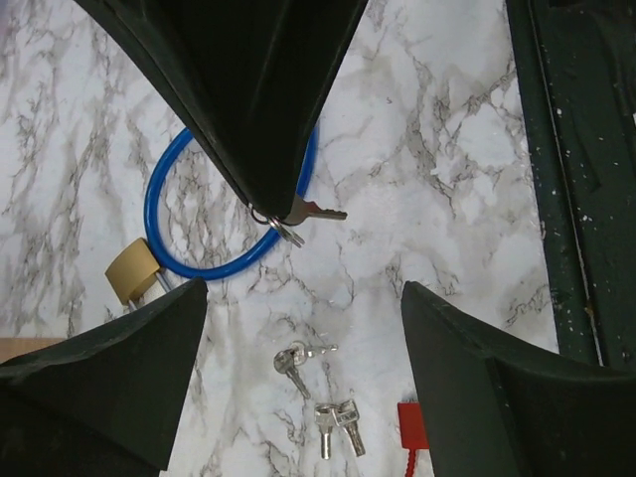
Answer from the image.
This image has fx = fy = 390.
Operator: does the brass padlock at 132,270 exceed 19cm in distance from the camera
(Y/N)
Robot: Y
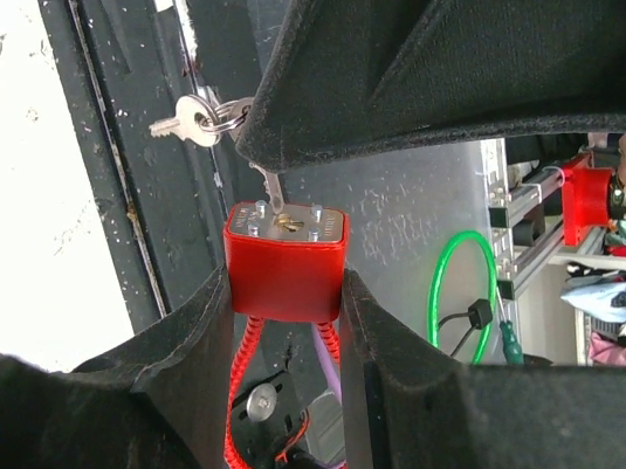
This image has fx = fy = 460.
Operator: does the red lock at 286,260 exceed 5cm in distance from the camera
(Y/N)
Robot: Y
